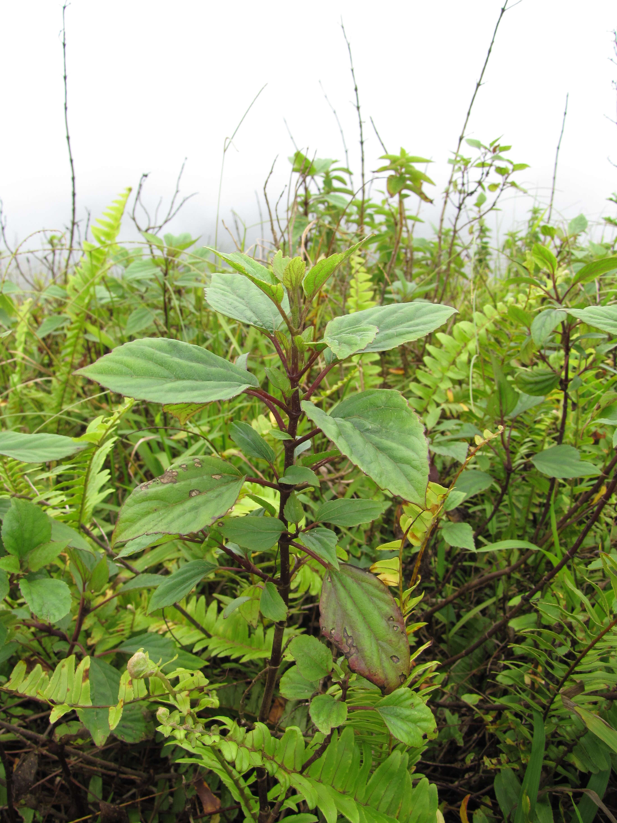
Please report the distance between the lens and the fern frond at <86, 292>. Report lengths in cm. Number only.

53.2

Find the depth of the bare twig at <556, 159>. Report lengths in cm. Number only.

70.8

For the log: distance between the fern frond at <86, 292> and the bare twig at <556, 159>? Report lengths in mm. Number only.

574

